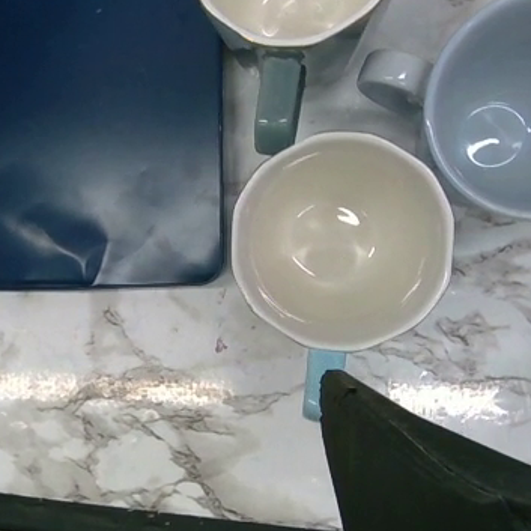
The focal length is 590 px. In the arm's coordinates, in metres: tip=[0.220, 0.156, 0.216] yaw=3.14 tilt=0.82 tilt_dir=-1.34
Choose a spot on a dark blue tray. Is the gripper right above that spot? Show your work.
Dark blue tray: pixel (51, 71)
Where the gripper would land: (252, 315)
Error right in the image ≈ -0.117 m
Error up in the image ≈ 0.148 m
Image right, in the arm's axes = (cos(yaw), sin(yaw)) = (cos(3.14), sin(3.14)) = (-1.000, 0.002)
Image up, in the arm's axes = (-sin(yaw), cos(yaw)) = (-0.002, -1.000)
Move = error right * image right + error up * image up = -0.117 * (-1.000, 0.002) + 0.148 * (-0.002, -1.000) = (0.117, -0.148) m
Goal = tip + move = (0.220, 0.156) + (0.117, -0.148) = (0.337, 0.008) m
Length of the move = sqrt(0.117^2 + (-0.148)^2) = 0.189 m
Lined up (within 0.02 m)? 0.189 >= 0.02, so no
